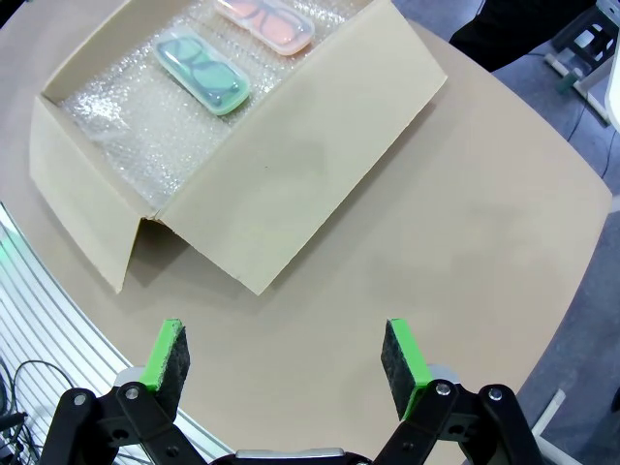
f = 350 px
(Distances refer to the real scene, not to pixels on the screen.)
A straight line from the point at (470, 387) to the point at (270, 417) would be 23.9 cm long.
Measured point to point, the point at (104, 249) and the point at (575, 198) are 60.2 cm apart.
Seen from the camera, the point at (109, 205) lies at a depth of 29.7 cm.
A string stretched from the point at (109, 205) to the point at (206, 41) would measure 27.5 cm.
Measured from the camera, the point at (104, 249) is 33.0 cm away.
